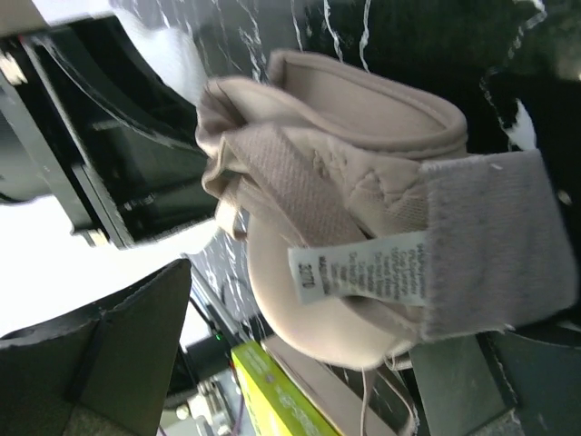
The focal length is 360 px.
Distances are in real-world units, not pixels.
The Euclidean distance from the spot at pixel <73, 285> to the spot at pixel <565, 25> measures 839 millimeters.
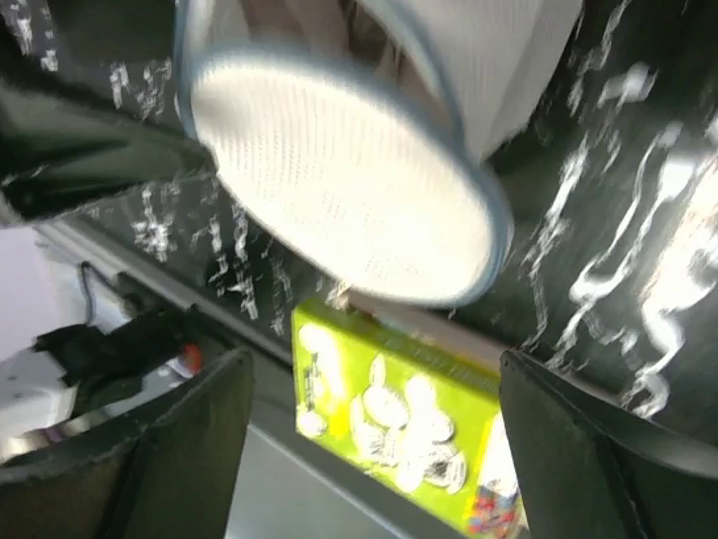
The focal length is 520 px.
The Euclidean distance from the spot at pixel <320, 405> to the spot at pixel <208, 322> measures 207 millimeters.
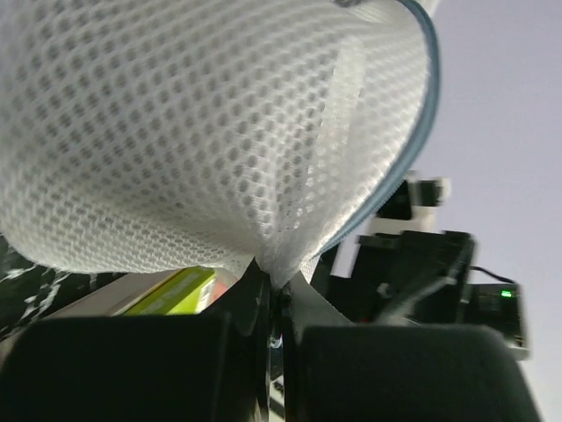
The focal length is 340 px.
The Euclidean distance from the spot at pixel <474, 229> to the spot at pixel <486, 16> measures 423 millimeters.
